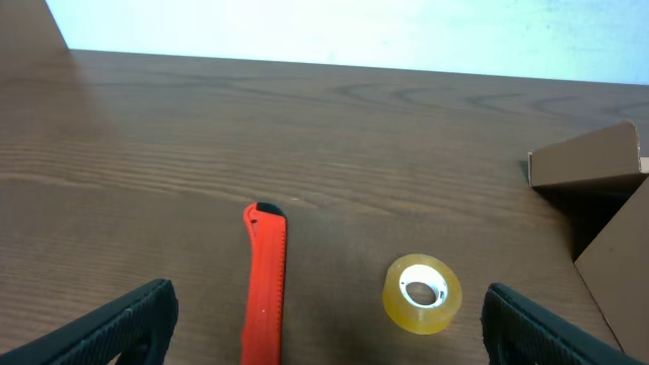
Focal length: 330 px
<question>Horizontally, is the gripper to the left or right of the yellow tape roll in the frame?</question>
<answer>Left</answer>
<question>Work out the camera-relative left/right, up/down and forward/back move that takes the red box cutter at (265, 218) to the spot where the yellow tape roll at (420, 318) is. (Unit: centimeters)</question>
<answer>Right 11.6 centimetres / down 6.2 centimetres / back 6.0 centimetres</answer>
